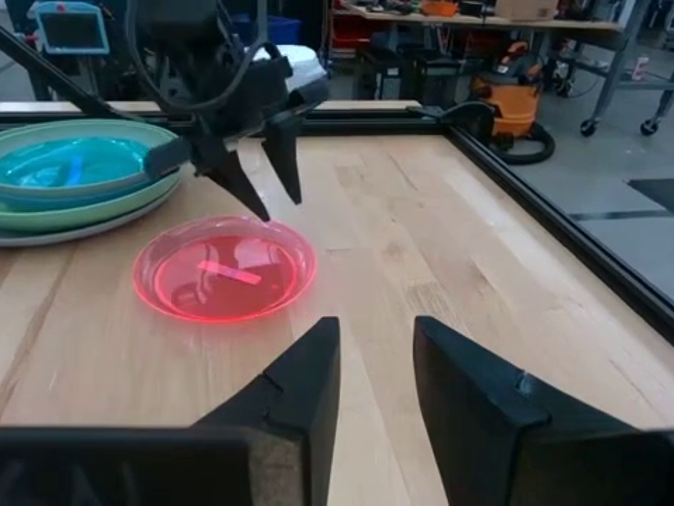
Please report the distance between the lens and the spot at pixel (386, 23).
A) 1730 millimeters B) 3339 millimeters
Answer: B
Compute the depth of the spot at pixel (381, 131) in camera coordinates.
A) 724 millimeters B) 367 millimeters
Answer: A
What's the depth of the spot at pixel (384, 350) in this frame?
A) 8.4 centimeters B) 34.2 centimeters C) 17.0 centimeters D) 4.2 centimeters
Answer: B
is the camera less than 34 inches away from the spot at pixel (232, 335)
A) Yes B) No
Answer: A
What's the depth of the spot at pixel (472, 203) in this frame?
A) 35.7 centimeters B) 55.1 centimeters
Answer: B
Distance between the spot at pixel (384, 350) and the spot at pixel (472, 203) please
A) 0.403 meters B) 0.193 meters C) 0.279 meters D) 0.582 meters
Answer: C
